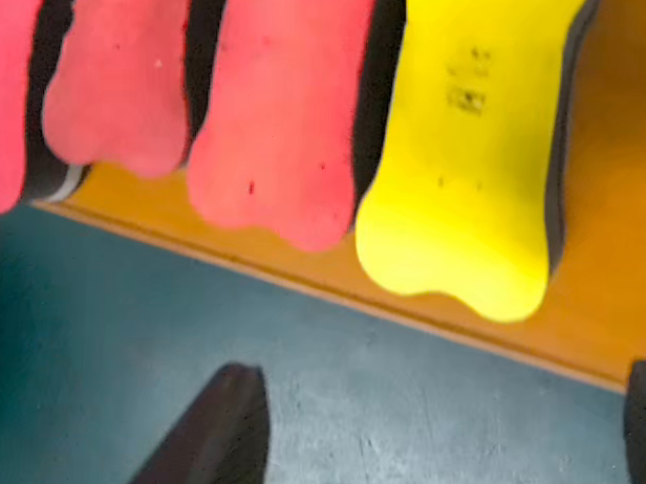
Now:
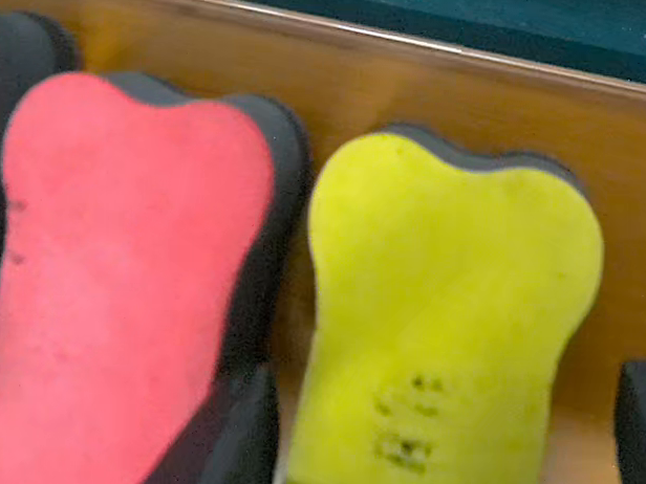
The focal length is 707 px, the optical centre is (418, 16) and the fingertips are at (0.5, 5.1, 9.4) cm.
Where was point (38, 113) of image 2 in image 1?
out of view
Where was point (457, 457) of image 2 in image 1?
[502, 102]
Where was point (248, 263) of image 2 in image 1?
out of view
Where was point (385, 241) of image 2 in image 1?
out of view
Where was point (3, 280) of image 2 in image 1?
out of view
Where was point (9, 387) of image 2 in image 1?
[234, 60]
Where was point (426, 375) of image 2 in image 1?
[479, 47]
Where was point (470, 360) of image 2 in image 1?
[508, 35]
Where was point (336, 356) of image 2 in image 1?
[419, 38]
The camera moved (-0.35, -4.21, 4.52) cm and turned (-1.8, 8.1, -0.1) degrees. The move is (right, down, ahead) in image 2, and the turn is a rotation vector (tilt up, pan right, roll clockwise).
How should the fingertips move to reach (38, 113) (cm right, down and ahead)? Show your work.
In image 1: out of view, so can't triangulate
Depth by eye ≈ 9.7 cm
Right of the camera = (x − centre x) × depth ÷ focal length = (38 − 418) × 9.7 ÷ 707 = -5.2 cm
Down from the camera = (y − centre y) × depth ÷ focal length = (113 − 16) × 9.7 ÷ 707 = 1.3 cm
Offset = (right, down, depth) − fingertips = (-5.2, 1.3, 9.7) − (0.5, 5.1, 9.4) = (-5.7, -3.8, 0.3) cm
Between the fingers? no
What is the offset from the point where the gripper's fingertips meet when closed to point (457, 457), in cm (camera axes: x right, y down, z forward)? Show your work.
In image 1: (502, 102)
Lens distortion: small
With the camera's turn undone = (502, 102) rotated by (1.8, -8.1, 0.1) degrees = (401, 79)
Disparity in y = 79 − 457 = -378 px
Pixels from centre = 79 − 16 = 63 px
Depth = (focal length × move down − pixels from centre × move ahead) ÷ disparity = (707 × (-4.21) − 63 × 4.52) ÷ (-378) = (-2976.47 − 284.76) ÷ (-378) = -3261.23 ÷ (-378) = 8.6 cm
Right of the camera ≈ 0.5 cm
Down from the camera ≈ 5.0 cm
Offset = (right, down, depth) − fingertips = (0.5, 5.0, 8.6) − (0.5, 5.1, 9.4) = (0.0, -0.1, -0.8) cm
Between the fingers? yes
